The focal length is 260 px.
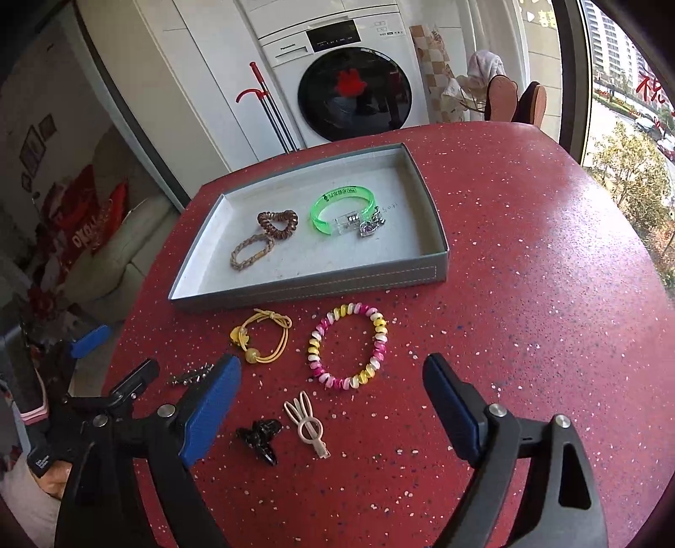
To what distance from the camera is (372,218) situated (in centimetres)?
26.2

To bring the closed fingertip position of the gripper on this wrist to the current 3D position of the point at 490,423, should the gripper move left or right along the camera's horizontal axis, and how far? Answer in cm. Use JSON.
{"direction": "right", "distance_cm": 5.0}

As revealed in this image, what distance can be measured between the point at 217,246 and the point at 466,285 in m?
0.32

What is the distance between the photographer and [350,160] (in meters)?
0.33

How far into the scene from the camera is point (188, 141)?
801mm

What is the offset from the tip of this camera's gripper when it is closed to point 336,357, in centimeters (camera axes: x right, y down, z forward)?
(0.3, 1.9, 7.2)

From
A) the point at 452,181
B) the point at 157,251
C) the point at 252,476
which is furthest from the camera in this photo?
the point at 157,251

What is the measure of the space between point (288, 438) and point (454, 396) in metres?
0.14

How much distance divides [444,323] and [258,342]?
16.4 cm

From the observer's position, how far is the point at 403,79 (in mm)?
811

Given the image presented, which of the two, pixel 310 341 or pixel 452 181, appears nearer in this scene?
pixel 310 341

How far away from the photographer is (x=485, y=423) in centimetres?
6.1

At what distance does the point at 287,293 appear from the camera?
231 mm

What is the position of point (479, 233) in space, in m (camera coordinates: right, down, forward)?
(0.149, -0.054, 0.226)

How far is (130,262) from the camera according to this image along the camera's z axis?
82.8 cm

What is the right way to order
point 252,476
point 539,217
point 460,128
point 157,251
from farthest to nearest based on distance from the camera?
point 157,251
point 460,128
point 539,217
point 252,476

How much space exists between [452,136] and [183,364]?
51.5 centimetres

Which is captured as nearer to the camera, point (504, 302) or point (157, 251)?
point (504, 302)

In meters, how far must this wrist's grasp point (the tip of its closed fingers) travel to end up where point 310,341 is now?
0.08

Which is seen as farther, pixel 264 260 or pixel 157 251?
pixel 157 251

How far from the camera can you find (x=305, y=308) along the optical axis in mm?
239

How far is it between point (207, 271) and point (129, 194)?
1.41m

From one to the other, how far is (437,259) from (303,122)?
1144 mm

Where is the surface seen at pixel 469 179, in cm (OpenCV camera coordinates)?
(17.8, -13.9, 27.7)

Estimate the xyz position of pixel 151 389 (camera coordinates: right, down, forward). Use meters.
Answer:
(-0.214, 0.121, 0.237)

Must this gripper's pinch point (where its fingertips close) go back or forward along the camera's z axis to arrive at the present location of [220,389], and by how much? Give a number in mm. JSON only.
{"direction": "back", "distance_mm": 41}

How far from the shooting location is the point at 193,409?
7.0 centimetres
